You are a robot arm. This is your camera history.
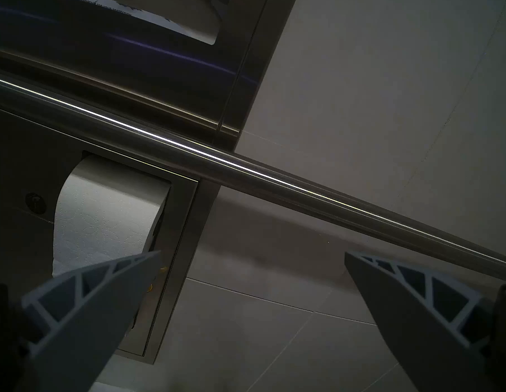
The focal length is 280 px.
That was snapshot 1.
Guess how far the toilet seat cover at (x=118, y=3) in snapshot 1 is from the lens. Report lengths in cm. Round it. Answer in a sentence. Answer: The estimated depth of the toilet seat cover at (x=118, y=3) in snapshot 1 from the camera is 27 cm.
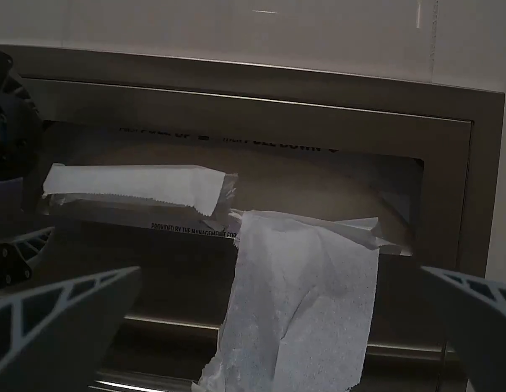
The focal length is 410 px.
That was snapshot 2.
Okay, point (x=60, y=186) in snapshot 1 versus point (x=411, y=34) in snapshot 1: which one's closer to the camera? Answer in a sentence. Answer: Comparing point (x=60, y=186) in snapshot 1 with point (x=411, y=34) in snapshot 1, the nearer to the camera is point (x=411, y=34) in snapshot 1.
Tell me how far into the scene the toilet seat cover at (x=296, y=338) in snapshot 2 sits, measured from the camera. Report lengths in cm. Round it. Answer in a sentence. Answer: The toilet seat cover at (x=296, y=338) in snapshot 2 lies at roughly 25 cm from the camera.
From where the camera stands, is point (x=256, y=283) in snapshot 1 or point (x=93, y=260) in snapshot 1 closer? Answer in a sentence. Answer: Between point (x=256, y=283) in snapshot 1 and point (x=93, y=260) in snapshot 1, the one more in the foreground is point (x=93, y=260) in snapshot 1.
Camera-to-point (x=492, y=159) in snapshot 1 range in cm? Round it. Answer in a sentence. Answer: Point (x=492, y=159) in snapshot 1 appears at a camera distance of 35 cm.
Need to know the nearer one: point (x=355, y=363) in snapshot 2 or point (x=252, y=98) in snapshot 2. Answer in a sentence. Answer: Checking point (x=355, y=363) in snapshot 2 against point (x=252, y=98) in snapshot 2, the one with less depth is point (x=355, y=363) in snapshot 2.
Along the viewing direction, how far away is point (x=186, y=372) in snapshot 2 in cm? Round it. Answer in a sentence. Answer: The range from the camera to point (x=186, y=372) in snapshot 2 is 35 cm.
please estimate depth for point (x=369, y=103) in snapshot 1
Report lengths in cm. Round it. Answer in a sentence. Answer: By my estimate, point (x=369, y=103) in snapshot 1 is 31 cm from the camera.
